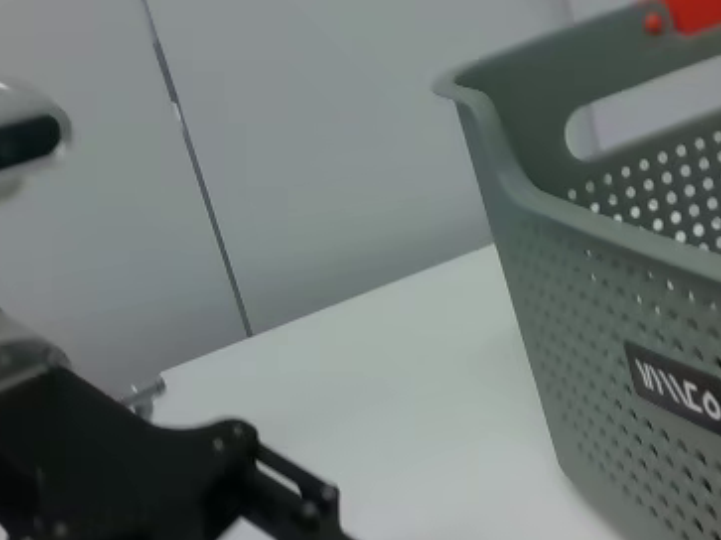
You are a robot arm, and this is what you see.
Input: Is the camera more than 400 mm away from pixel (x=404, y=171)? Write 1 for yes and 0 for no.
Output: 1
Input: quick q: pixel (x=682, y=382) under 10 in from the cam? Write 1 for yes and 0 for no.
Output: 0
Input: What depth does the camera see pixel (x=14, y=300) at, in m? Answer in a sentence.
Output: Looking through the camera, pixel (x=14, y=300) is about 0.89 m away.
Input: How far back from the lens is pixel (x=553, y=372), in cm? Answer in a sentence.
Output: In camera coordinates, pixel (x=553, y=372) has a depth of 51 cm.
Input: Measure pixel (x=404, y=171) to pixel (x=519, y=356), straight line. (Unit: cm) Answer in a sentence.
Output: Between pixel (x=404, y=171) and pixel (x=519, y=356), the distance is 26 cm.
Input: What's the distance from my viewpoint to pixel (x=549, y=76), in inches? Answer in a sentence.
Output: Pixel (x=549, y=76) appears at a camera distance of 22 in.
